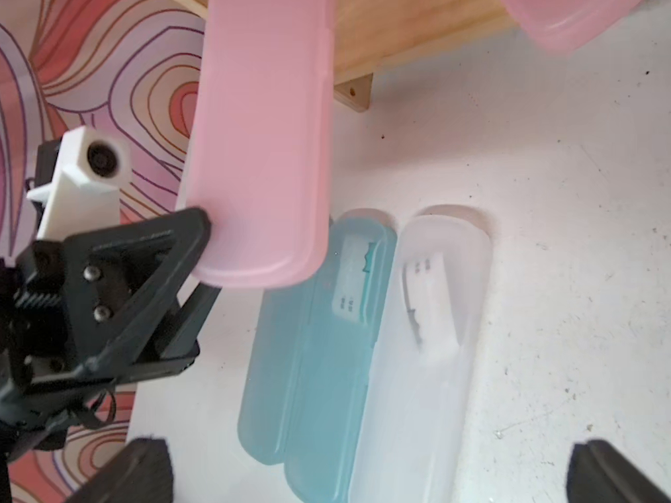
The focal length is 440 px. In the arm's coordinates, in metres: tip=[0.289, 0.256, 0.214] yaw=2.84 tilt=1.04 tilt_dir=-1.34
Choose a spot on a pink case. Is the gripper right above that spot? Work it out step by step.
Pink case: at (259, 157)
Where the gripper would land: (627, 429)
Offset right in the image ≈ -0.111 m
Offset up in the image ≈ 0.121 m
Image right, in the arm's axes = (cos(yaw), sin(yaw)) = (cos(2.84), sin(2.84)) = (-0.955, 0.297)
Image up, in the arm's axes = (-sin(yaw), cos(yaw)) = (-0.297, -0.955)
Move = offset right × image right + offset up × image up = -0.111 × (-0.955, 0.297) + 0.121 × (-0.297, -0.955) = (0.070, -0.149) m
Goal = tip + move = (0.289, 0.256) + (0.070, -0.149) = (0.359, 0.107) m
Distance to move = √(0.070² + (-0.149)²) = 0.165 m
Lined up (within 0.02 m)? 0.165 ≥ 0.02, so no
